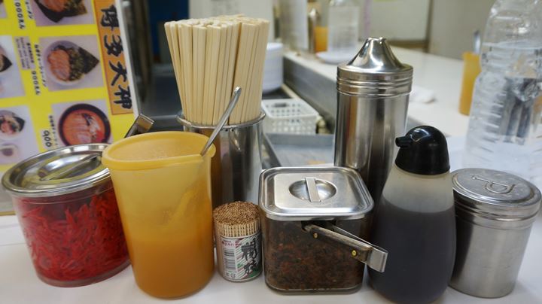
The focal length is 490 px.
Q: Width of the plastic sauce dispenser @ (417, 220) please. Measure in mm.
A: 73 millimeters
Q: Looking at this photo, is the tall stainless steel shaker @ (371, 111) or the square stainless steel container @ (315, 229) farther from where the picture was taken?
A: the tall stainless steel shaker
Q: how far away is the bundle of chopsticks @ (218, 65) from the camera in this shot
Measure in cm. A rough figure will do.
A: 50 centimeters
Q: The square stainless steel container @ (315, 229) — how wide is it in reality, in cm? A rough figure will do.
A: 11 centimeters
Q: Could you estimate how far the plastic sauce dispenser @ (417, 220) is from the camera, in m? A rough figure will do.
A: 0.44 meters
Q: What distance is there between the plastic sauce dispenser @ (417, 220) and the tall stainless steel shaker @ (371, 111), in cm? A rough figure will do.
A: 14 centimeters
